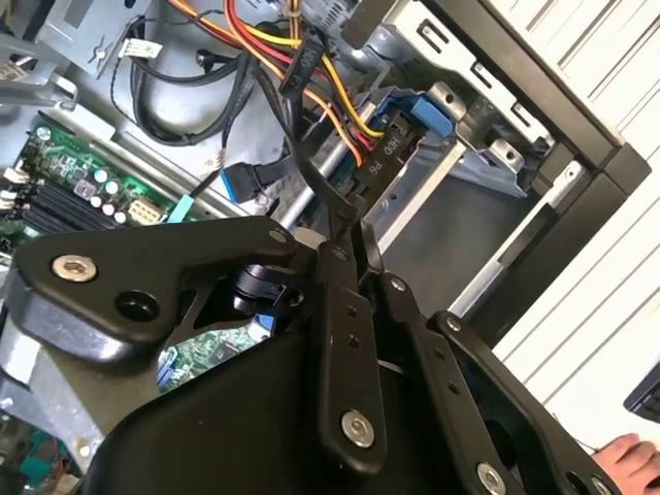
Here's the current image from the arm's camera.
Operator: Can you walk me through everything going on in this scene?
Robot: A black mechanical gripper reaches into an open computer case, close to some black connectors and a bundle of red, yellow, orange and black wires. A green circuit board sits on the left, and a blue plastic part is near the connectors. At the right, outside the case, there is a pale surface with thin dark lines, and part of a person's hand shows in the lower corner.
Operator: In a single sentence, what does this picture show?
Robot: A black gripper is working among the cables and connectors inside an opened desktop computer.
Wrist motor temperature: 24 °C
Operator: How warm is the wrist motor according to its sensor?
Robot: The wrist motor is at 24 °C.
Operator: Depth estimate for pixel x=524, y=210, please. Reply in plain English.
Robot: 17.7 cm, roughly.
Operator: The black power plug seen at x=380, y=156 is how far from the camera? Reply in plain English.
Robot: Close to 15.6 cm.
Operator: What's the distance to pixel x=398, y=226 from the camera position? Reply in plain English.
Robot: Close to 17.8 cm.
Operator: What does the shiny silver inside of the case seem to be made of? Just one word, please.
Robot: Metal
